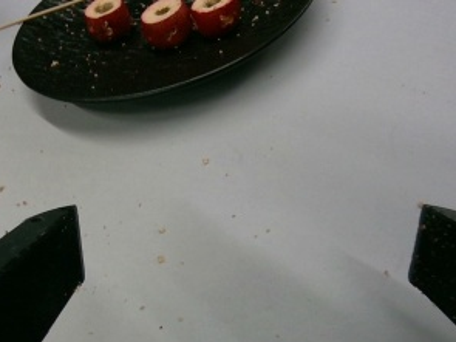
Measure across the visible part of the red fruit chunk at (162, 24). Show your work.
Actual size ≈ 2.8 cm
Opposite edges: (142, 24), (190, 24)
Size in pixels = 190 − 142 = 48 px
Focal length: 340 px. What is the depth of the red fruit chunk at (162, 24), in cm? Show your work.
Distance from the camera = focal length × actual size ÷ size in pixels = 340 × 2.8 ÷ 48 = 19.8 cm
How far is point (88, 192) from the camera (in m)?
0.166
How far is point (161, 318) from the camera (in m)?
0.123
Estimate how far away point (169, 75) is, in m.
0.176
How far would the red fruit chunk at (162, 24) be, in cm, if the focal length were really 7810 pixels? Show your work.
Distance from the camera = focal length × actual size ÷ size in pixels = 7810 × 2.8 ÷ 48 = 455.6 cm
